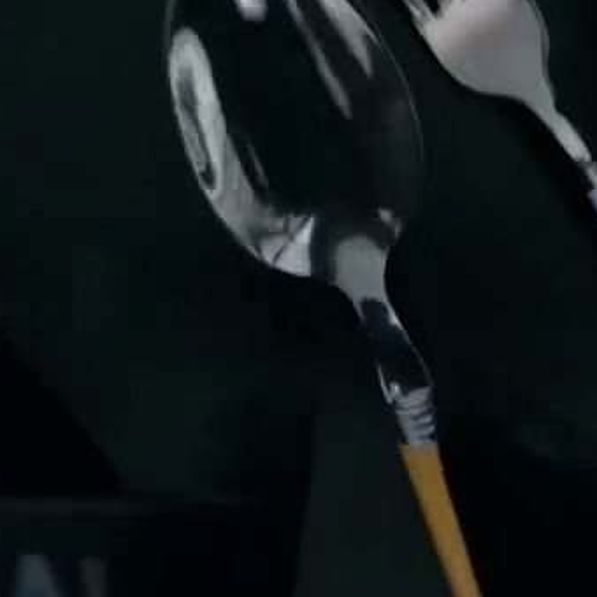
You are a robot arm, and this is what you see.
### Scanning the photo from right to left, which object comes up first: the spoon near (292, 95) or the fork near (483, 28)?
the fork

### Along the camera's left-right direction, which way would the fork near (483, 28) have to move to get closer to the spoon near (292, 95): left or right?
left

